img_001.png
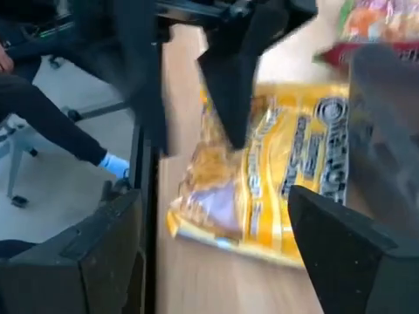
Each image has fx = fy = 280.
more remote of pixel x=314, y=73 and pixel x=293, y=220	Pixel x=314, y=73
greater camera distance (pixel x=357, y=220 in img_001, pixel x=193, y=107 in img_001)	Pixel x=193, y=107 in img_001
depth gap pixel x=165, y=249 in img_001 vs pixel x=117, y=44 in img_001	67 millimeters
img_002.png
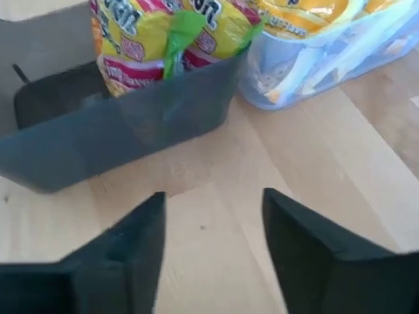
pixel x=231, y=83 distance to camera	190 millimeters
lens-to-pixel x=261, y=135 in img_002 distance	240 millimeters
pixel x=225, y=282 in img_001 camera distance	167 millimeters
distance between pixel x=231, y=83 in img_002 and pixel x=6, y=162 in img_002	146 millimeters
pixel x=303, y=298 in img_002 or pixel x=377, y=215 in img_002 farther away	Pixel x=377, y=215 in img_002
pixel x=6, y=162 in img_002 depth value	156 millimeters
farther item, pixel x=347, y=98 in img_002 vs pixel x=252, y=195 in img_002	Pixel x=347, y=98 in img_002
